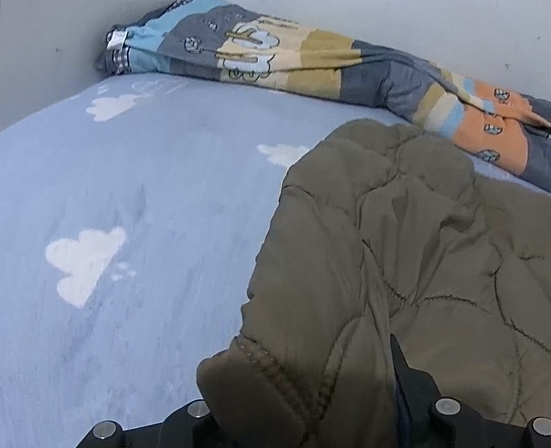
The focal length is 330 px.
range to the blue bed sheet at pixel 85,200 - 35 cm
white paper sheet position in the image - not in this picture
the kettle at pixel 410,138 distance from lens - not visible
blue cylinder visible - N
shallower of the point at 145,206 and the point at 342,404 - the point at 342,404
